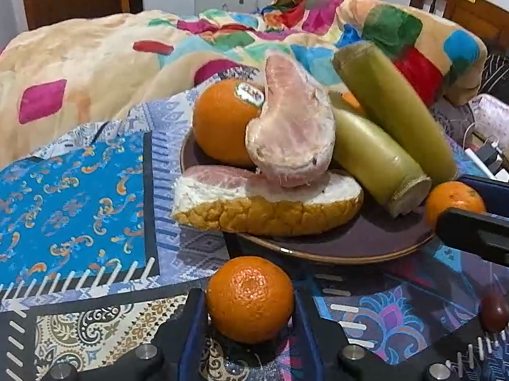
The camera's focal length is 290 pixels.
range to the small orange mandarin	10.5 centimeters
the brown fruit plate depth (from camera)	14.9 centimeters
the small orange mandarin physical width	3.4 centimeters
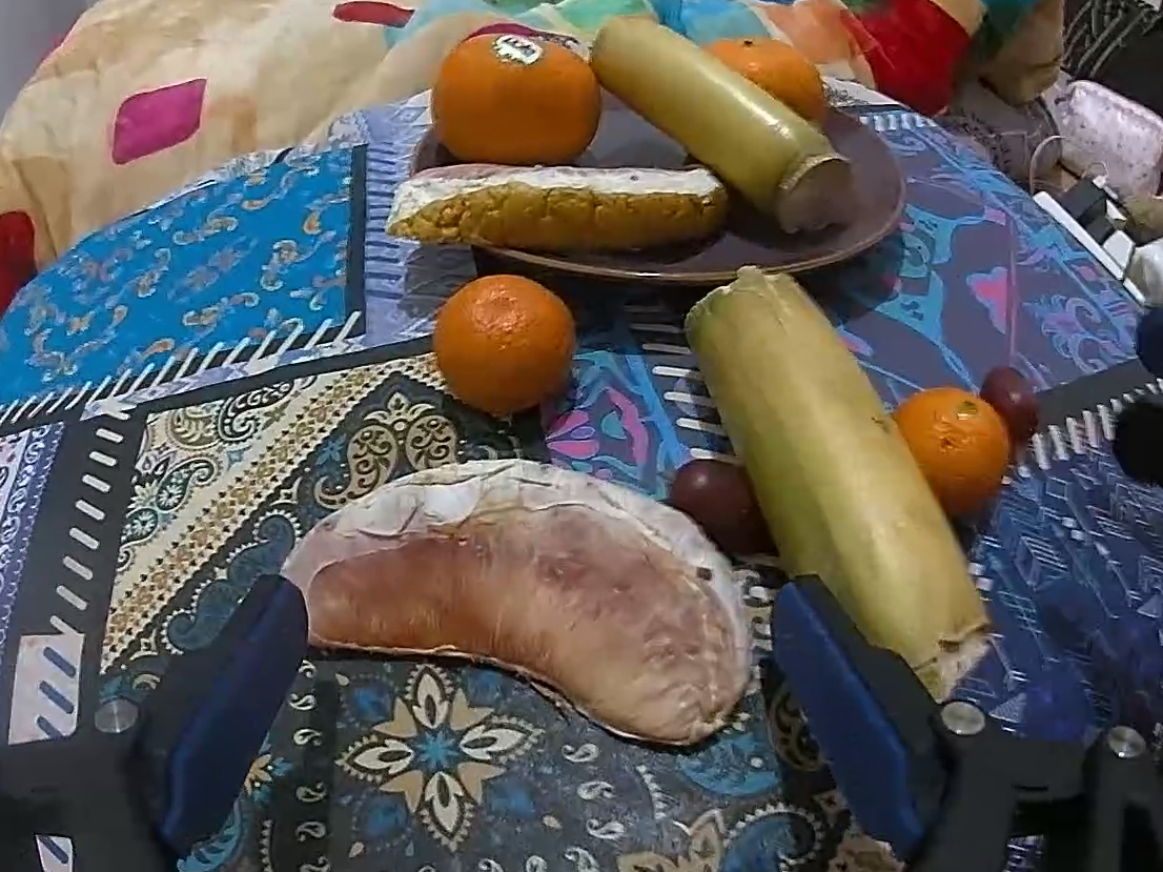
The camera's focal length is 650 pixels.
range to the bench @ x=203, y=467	17.0 centimeters
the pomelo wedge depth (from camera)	12.1 centimeters
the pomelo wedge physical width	4.2 centimeters
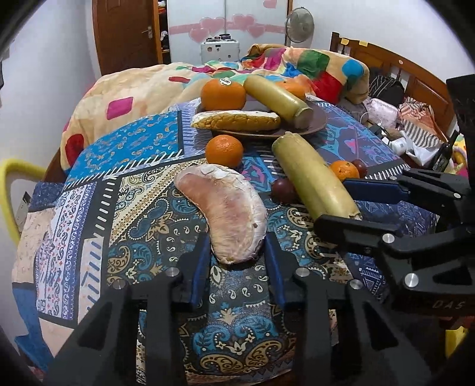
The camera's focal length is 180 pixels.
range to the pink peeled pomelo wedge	12.8 centimeters
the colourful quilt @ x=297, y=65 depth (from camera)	64.4 centimeters
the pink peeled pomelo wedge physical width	4.2 centimeters
